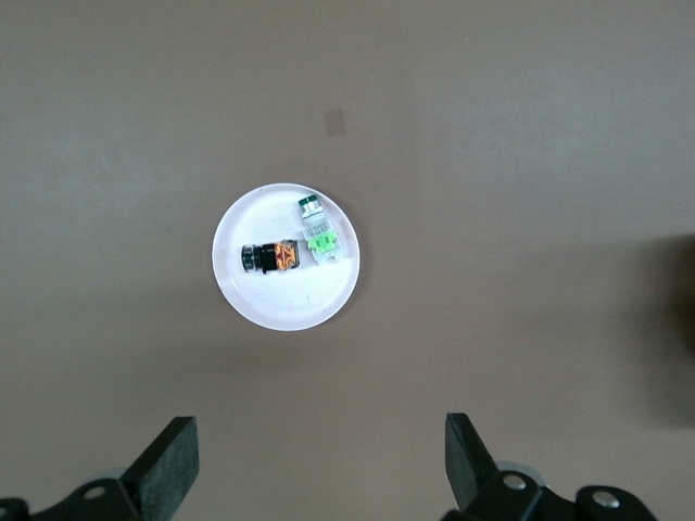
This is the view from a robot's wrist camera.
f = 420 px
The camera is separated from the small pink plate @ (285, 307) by 54.7 cm.
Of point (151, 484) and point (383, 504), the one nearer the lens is point (151, 484).
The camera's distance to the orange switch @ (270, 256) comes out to 51.1 cm.
